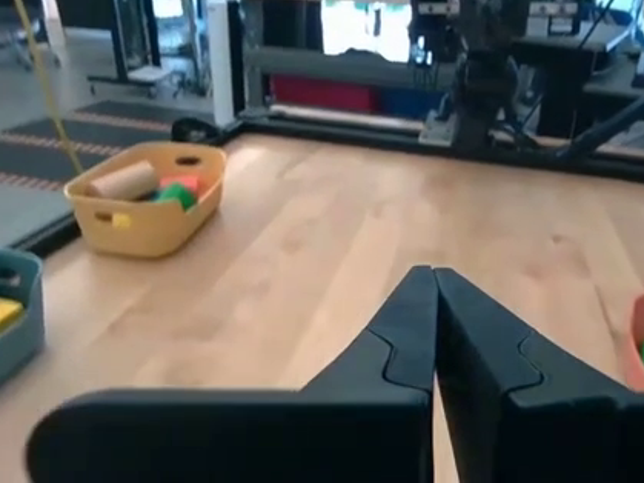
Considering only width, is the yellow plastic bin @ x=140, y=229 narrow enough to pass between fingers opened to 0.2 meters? yes
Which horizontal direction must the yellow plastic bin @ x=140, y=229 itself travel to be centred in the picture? right
